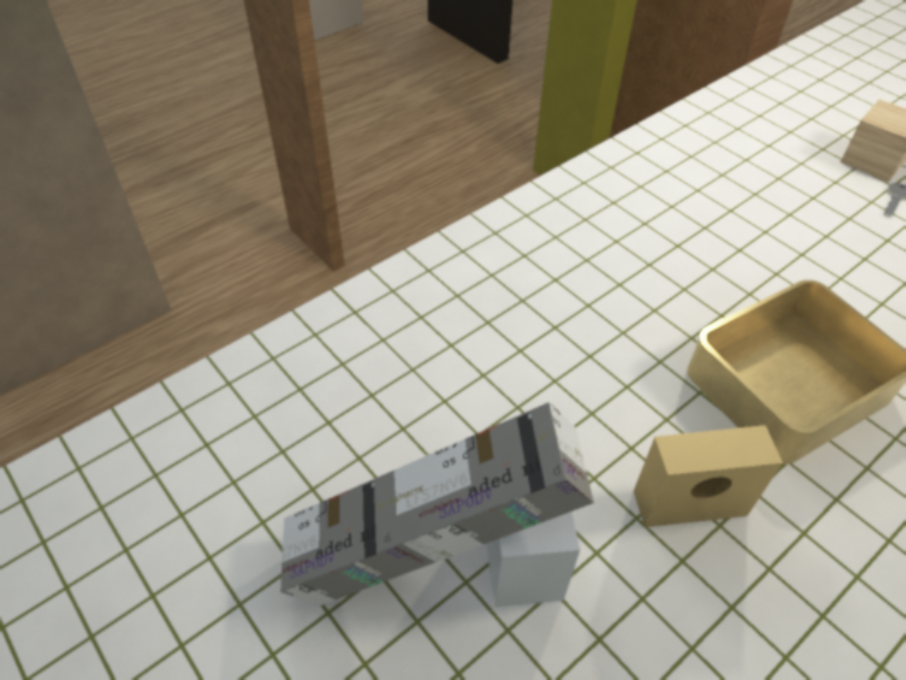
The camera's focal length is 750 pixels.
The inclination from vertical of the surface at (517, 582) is 0°.
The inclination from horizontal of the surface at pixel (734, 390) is 90°.
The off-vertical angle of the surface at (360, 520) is 56°.
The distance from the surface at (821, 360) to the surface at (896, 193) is 10 inches.
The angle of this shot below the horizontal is 50°.
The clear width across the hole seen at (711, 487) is 1 inch.
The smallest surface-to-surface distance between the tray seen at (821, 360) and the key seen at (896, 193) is 7 inches.
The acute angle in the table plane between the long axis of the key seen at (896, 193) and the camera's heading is 26°.
